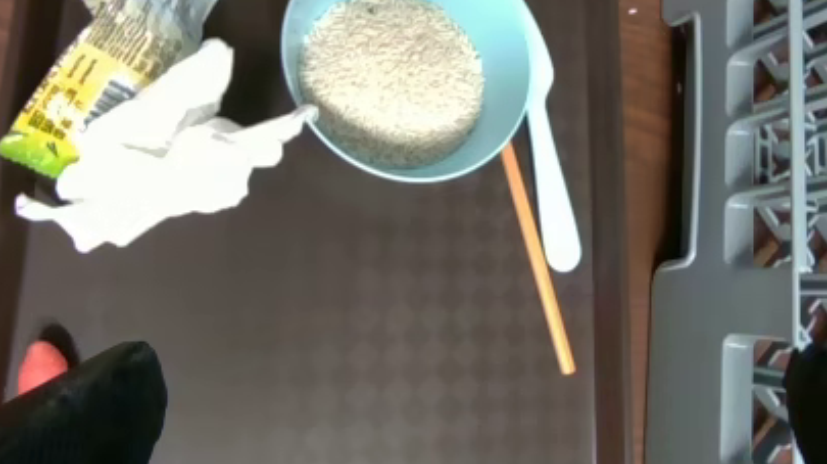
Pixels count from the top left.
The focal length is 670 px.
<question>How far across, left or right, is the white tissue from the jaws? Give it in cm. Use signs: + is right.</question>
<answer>-13.0</answer>
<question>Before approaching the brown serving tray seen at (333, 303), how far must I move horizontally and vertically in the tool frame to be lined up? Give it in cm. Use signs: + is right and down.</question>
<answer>[-7.0, 13.6]</answer>
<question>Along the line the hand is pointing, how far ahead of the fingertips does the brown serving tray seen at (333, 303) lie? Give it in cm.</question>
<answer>17.9</answer>
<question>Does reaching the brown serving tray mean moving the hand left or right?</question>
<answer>left</answer>
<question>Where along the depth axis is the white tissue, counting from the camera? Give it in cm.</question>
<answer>27.1</answer>
